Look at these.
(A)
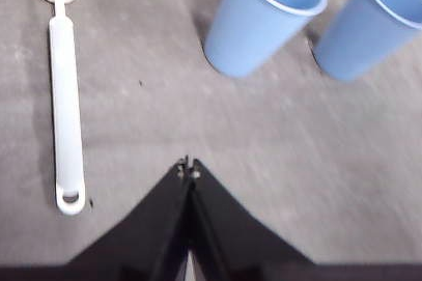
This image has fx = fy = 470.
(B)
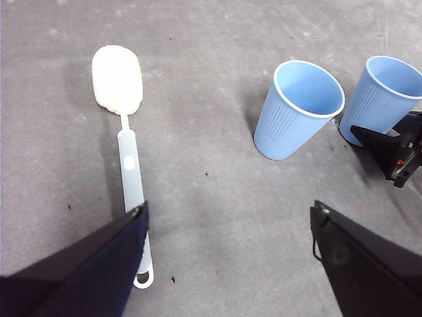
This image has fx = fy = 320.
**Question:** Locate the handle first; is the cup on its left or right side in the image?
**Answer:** right

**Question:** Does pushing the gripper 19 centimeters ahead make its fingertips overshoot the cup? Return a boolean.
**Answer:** False

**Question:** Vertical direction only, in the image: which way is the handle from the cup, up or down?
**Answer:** down

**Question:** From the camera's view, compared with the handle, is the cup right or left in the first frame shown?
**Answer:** right

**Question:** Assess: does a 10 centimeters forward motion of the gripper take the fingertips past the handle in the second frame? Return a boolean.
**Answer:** False

